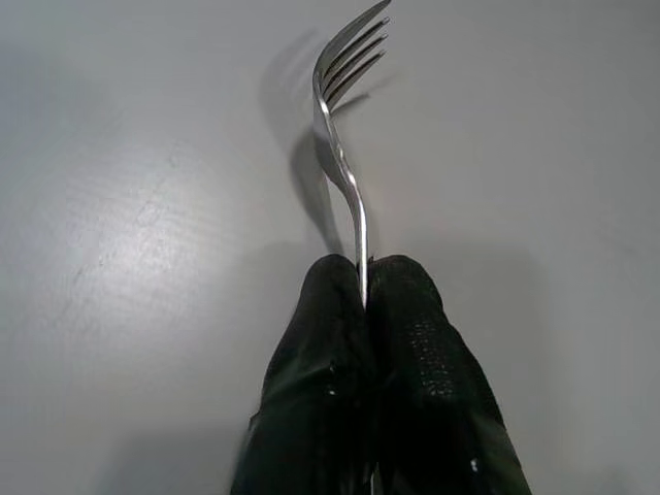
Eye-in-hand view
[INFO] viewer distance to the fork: 103 mm.
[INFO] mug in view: No.
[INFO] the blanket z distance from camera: Not in frame.
